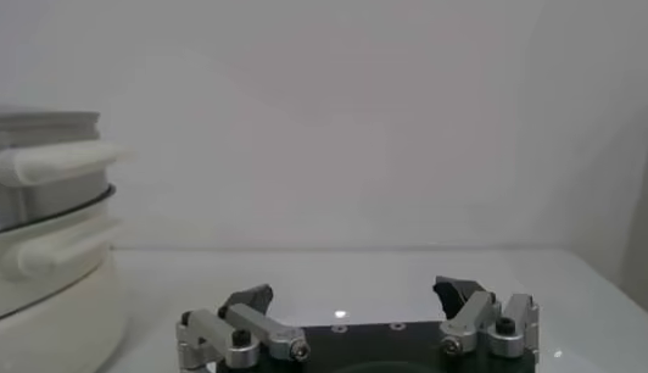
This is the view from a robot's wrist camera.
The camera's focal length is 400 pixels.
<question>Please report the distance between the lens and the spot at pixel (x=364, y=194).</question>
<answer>60 centimeters</answer>
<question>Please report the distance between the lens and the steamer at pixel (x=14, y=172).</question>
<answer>25 centimeters</answer>
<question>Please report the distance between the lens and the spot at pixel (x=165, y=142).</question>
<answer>62 centimeters</answer>
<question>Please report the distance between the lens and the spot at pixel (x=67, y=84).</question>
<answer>62 centimeters</answer>
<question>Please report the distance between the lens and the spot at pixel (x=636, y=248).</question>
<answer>56 centimeters</answer>
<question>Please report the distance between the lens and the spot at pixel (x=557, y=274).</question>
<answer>49 centimeters</answer>
